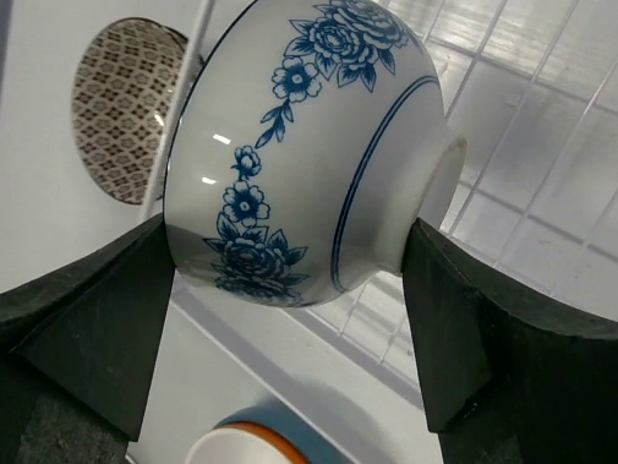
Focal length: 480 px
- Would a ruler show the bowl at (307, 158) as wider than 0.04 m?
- Yes
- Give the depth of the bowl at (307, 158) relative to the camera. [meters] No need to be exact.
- Depth: 0.12 m.
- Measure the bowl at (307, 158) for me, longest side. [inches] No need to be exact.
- Roughly 4 in at its longest.
